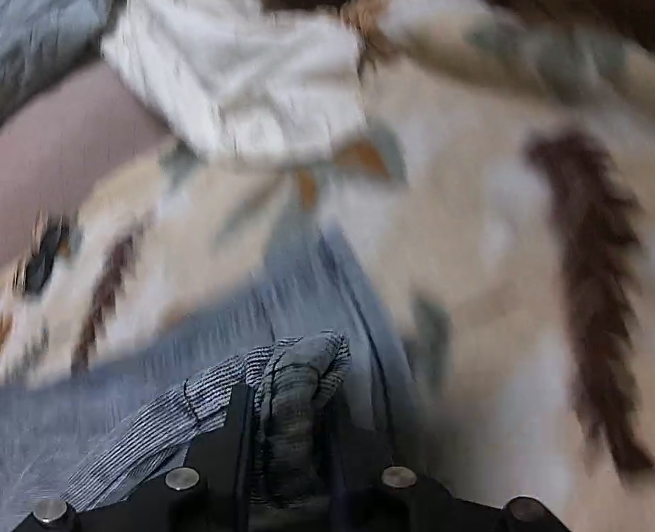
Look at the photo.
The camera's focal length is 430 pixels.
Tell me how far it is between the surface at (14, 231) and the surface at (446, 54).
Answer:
They're about 60 centimetres apart.
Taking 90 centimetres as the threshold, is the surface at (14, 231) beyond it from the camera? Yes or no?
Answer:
No.
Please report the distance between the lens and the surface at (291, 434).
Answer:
Around 11 centimetres.
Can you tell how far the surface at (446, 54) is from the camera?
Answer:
Its depth is about 28 centimetres.
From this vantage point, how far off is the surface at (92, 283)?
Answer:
The camera is 37 centimetres from the surface at (92, 283).
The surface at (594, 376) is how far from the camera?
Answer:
Estimated at 15 centimetres.
